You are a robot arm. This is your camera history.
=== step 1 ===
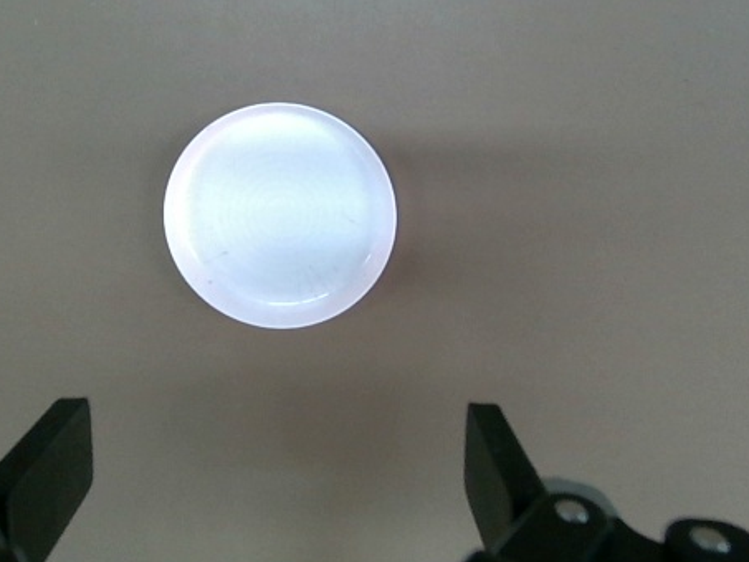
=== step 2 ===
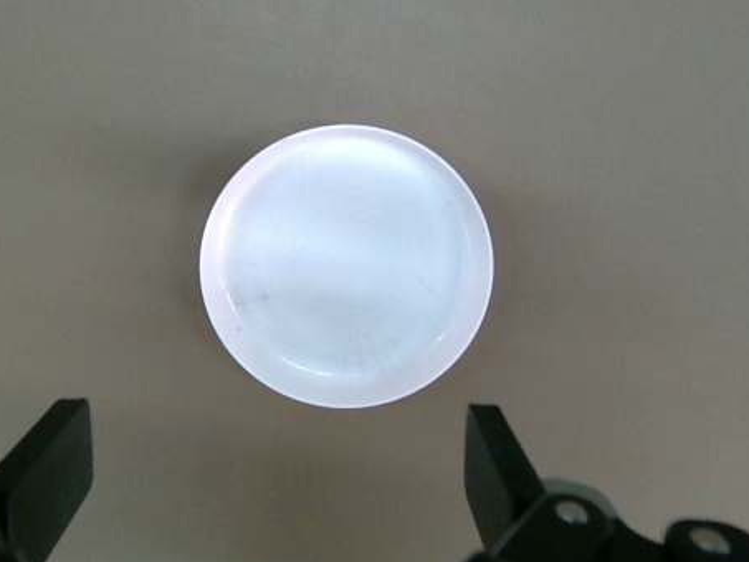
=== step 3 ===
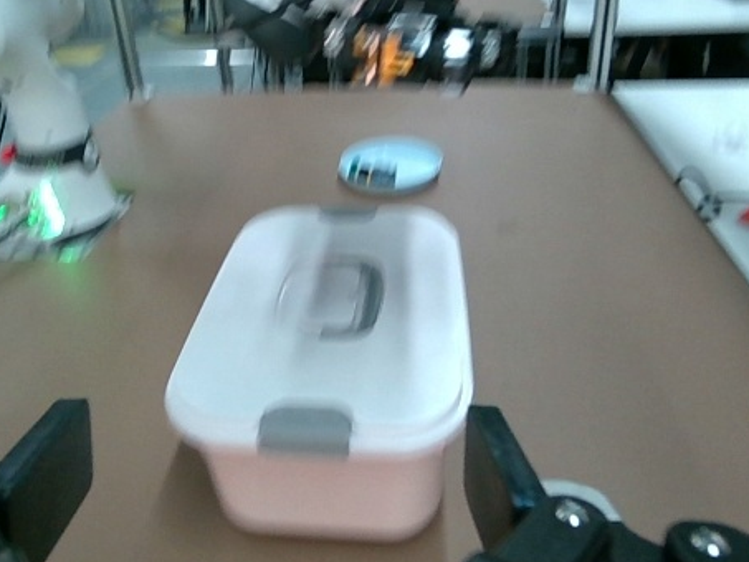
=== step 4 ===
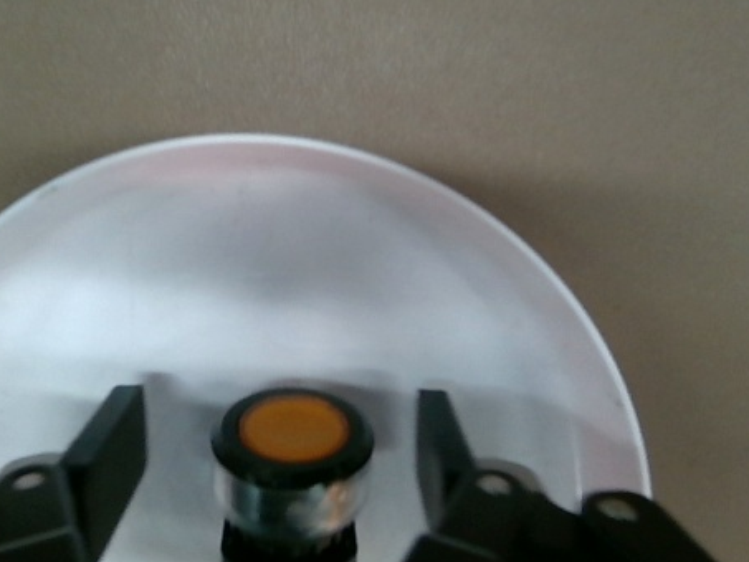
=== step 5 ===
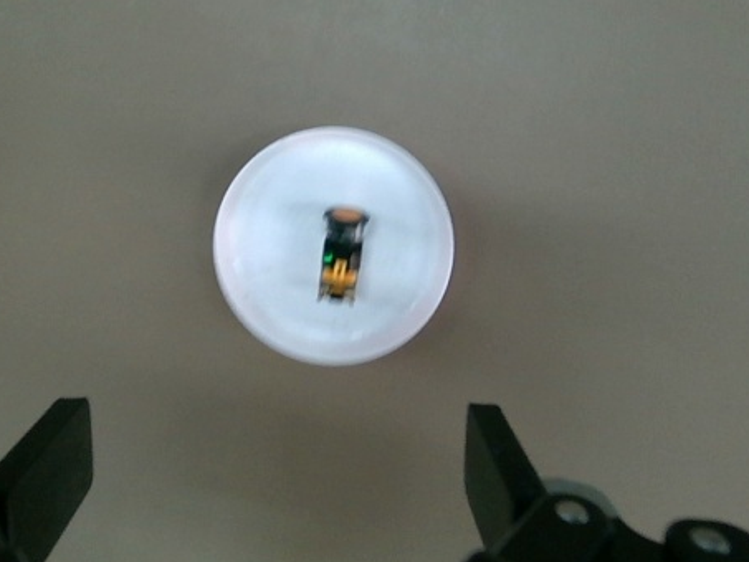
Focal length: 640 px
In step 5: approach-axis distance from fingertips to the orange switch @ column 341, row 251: 0.34 metres
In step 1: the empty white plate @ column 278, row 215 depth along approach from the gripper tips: 0.37 metres
